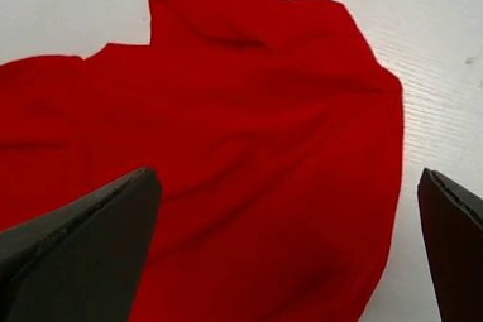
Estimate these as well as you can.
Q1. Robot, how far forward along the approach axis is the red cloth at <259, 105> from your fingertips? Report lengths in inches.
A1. Roughly 4.4 in ahead of the tips.

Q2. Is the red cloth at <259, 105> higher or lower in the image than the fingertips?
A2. In the image, the red cloth at <259, 105> appears higher than the fingertips.

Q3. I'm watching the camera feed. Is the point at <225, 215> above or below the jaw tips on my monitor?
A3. In the picture, the point at <225, 215> is below the jaw tips.

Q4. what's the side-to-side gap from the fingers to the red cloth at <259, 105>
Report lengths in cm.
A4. 2.3 cm left, approximately.

